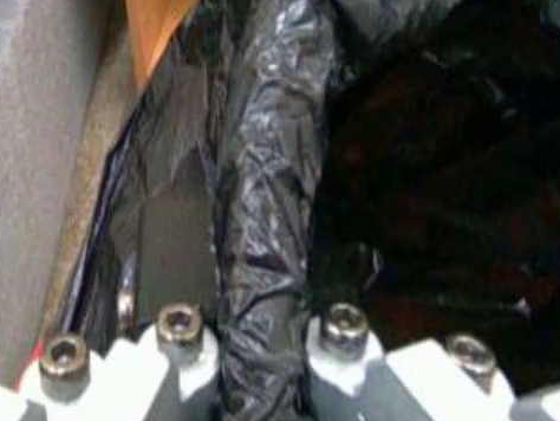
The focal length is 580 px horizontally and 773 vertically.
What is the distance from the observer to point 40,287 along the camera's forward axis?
0.482 m

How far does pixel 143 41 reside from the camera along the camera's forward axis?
1.831ft

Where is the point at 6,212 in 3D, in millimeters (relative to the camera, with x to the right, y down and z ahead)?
(-207, 1, 411)

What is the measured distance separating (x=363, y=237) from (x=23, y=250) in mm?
321

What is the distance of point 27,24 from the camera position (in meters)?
0.444

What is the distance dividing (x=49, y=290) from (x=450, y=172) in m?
0.395

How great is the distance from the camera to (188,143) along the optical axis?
0.449 feet

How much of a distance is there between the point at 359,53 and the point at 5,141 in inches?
13.95

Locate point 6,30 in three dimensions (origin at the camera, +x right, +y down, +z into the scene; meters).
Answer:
(-0.212, -0.106, 0.418)

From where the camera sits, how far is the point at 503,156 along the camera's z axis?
0.219 metres

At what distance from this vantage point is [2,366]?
1.345 feet

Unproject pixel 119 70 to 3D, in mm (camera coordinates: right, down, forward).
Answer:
(-195, -129, 684)

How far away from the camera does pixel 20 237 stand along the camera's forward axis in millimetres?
437

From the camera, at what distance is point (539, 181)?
225 mm

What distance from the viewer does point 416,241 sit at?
0.756ft
